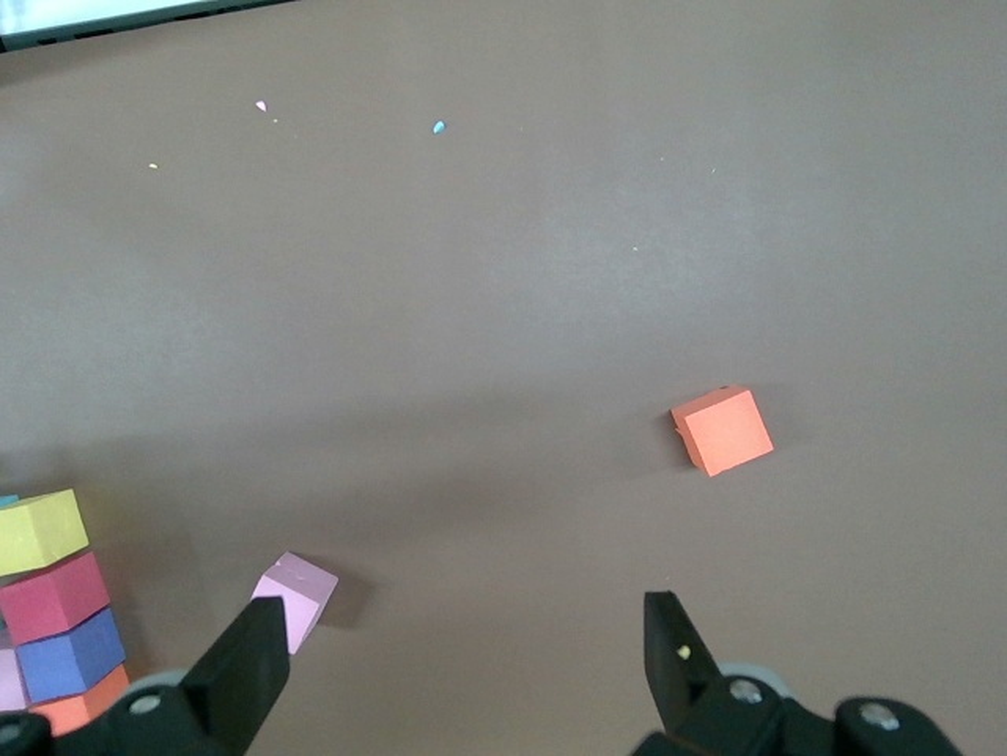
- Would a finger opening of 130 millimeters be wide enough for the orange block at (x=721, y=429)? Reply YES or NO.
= YES.
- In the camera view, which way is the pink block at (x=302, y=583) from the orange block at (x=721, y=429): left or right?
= left
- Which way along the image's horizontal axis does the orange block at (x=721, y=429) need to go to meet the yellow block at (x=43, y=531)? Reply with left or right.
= left
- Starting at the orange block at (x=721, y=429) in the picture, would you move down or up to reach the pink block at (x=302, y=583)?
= down
